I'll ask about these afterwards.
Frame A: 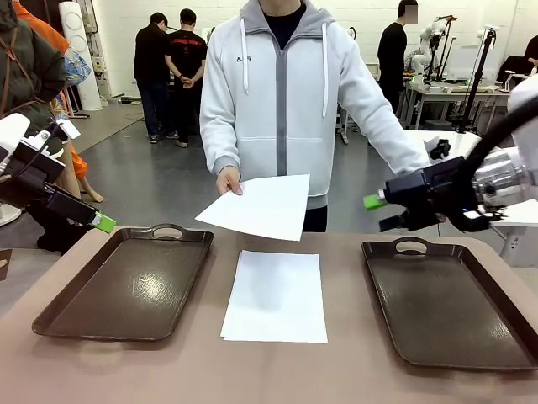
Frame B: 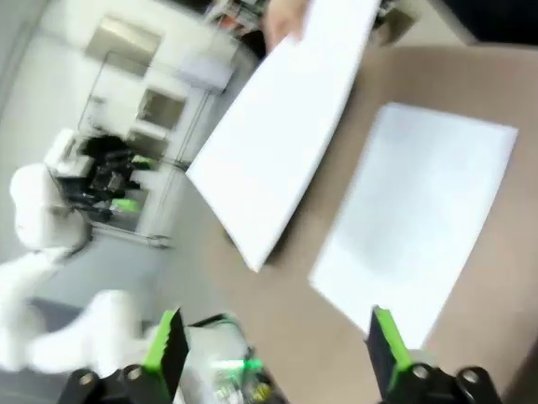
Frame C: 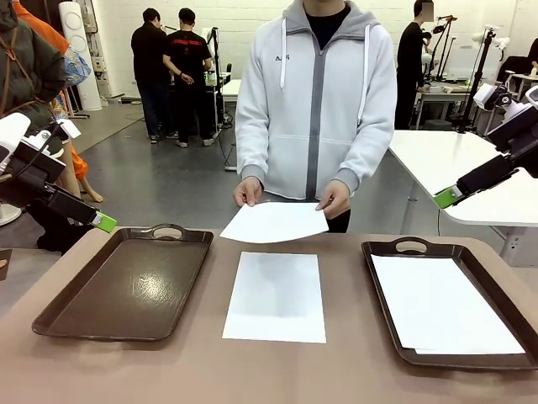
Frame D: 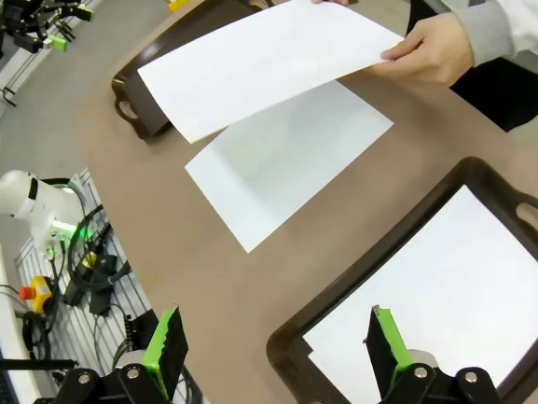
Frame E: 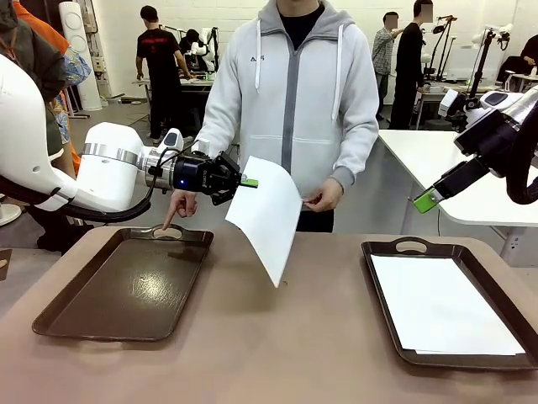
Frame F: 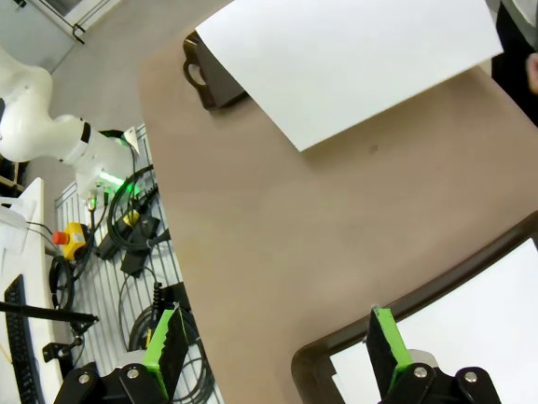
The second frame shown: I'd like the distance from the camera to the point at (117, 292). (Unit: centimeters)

The camera is separated from the point at (117, 292) by 77.5 centimeters.

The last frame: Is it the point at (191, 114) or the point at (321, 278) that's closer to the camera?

Weighing the point at (191, 114) against the point at (321, 278) for camera distance, the nearer is the point at (321, 278).

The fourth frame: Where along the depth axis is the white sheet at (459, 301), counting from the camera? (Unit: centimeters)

The white sheet at (459, 301) lies at roughly 36.2 centimeters from the camera.

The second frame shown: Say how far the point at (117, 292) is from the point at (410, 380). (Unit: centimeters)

Straight-line distance, the point at (117, 292) to the point at (410, 380): 83.3 centimeters.

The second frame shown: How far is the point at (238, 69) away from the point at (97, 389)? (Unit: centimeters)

As the crow flies, the point at (238, 69) to the point at (97, 389) is 411.2 centimeters.

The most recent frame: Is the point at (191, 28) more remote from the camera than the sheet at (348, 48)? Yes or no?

Yes

